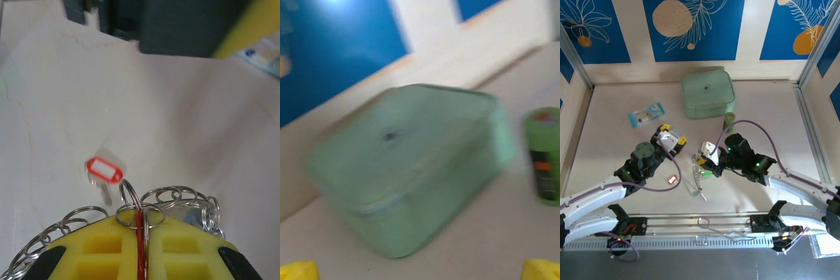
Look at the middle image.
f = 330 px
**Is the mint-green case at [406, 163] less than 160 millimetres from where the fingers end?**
No

